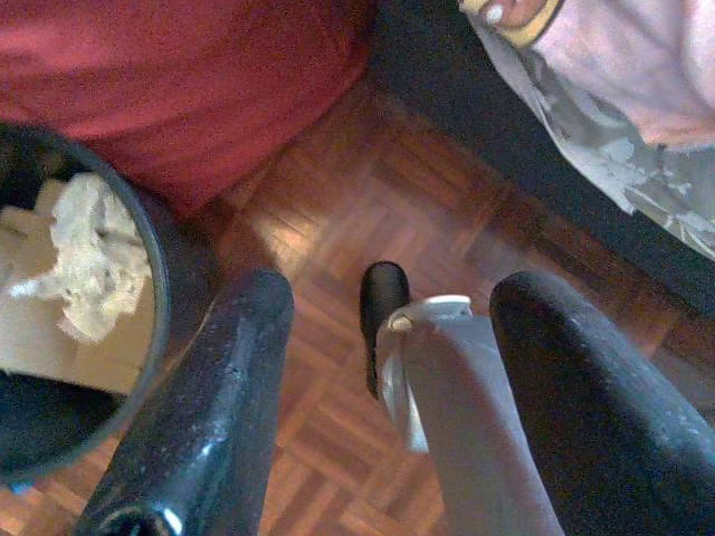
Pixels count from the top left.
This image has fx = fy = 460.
Question: Is the spot at (308, 49) at a shallower depth than the spot at (113, 137)? Write 1 for yes and 0 for no.
Answer: 0

Question: Seen from the camera, which is farther off, the spot at (397, 131) or the spot at (85, 228)?
Answer: the spot at (397, 131)

Question: farther from camera: the spot at (554, 372) than the spot at (320, 361)? Write 1 for yes and 0 for no.
Answer: 0

Question: What distance is the spot at (30, 35) from the camera at?
Answer: 25.9 cm

Question: Distance of the spot at (397, 131) relative to the spot at (320, 361)?
Answer: 34.2 cm

